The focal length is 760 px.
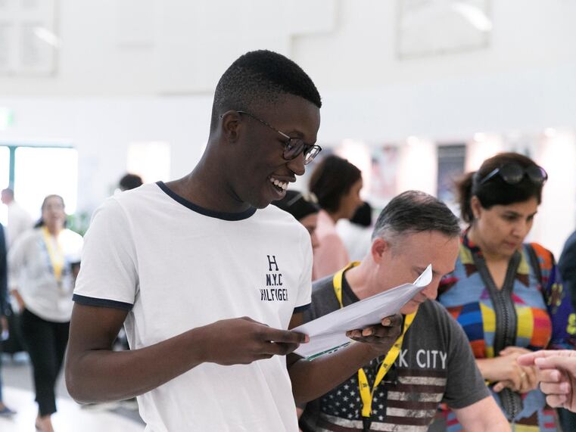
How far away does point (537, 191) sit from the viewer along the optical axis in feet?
9.81

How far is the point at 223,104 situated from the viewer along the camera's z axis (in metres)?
1.73

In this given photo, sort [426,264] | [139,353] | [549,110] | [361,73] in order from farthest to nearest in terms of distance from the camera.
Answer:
[361,73] > [549,110] > [426,264] > [139,353]

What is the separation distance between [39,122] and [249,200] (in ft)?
46.6

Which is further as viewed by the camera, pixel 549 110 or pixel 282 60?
pixel 549 110

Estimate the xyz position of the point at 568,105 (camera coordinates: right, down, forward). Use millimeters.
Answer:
(3227, -1270, 8754)

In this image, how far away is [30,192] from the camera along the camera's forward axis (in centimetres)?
1572

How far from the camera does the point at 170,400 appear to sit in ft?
5.28

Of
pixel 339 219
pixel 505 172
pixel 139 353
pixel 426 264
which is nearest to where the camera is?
pixel 139 353

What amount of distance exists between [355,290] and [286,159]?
0.87m

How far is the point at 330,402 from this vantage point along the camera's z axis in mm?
2308

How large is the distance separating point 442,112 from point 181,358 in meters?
9.44

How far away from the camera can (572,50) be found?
928 centimetres

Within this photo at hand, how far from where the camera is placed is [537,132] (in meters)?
9.22

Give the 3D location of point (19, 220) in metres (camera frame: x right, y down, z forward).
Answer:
(-4.00, 0.07, 11.37)

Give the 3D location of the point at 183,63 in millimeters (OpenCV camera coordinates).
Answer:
(-1967, -2880, 14374)

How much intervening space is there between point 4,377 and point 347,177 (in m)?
6.06

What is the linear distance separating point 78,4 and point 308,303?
14643 mm

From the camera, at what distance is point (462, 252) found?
2992mm

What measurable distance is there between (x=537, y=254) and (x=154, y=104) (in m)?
11.9

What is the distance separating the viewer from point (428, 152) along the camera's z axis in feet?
35.4

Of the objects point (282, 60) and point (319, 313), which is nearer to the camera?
point (282, 60)
